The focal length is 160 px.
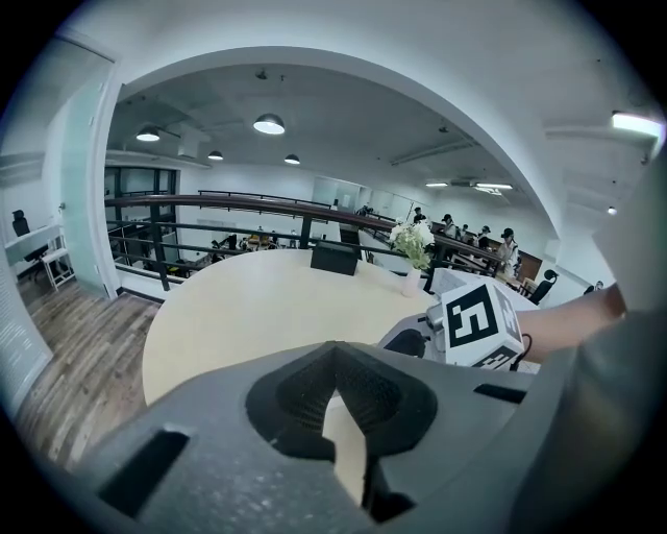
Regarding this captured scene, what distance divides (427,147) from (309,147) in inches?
125.54

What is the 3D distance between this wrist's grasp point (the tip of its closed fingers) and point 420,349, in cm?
14.9

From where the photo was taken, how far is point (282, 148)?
12.559 ft

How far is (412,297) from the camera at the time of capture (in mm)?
584

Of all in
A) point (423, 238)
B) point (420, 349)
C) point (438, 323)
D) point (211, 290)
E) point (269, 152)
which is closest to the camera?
point (438, 323)

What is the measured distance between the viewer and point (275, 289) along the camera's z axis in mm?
483

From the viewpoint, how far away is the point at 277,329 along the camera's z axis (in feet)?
1.134

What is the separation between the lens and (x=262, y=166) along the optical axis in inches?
159.84

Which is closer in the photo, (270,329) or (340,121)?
(270,329)

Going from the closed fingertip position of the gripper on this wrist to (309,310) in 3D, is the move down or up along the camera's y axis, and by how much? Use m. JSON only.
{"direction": "down", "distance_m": 0.074}

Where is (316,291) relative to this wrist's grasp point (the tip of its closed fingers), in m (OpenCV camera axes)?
(-0.062, 0.035, 0.408)

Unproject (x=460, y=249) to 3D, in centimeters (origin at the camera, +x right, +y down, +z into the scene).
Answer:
(118.1, -14.1, 122.0)

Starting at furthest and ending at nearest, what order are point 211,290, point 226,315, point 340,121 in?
1. point 340,121
2. point 211,290
3. point 226,315

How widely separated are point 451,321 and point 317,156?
517.5 cm

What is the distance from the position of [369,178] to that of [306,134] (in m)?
2.337

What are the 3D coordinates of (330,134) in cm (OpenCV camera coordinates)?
(-4.2, -342.6, 341.1)

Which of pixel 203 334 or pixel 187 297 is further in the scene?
pixel 187 297

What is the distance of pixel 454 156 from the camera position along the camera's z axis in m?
2.728

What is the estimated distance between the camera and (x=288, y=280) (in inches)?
21.60

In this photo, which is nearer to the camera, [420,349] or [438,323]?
[438,323]

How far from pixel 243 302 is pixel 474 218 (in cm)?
558.7

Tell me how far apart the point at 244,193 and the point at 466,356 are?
5.633m

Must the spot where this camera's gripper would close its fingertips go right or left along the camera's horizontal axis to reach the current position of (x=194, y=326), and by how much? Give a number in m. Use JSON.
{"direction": "left", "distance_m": 0.325}

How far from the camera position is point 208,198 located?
2.772 feet

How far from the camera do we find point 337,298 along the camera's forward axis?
50.1 centimetres

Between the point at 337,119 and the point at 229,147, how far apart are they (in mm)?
3233

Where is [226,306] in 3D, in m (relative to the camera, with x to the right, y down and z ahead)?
(-0.283, 0.110, 0.368)
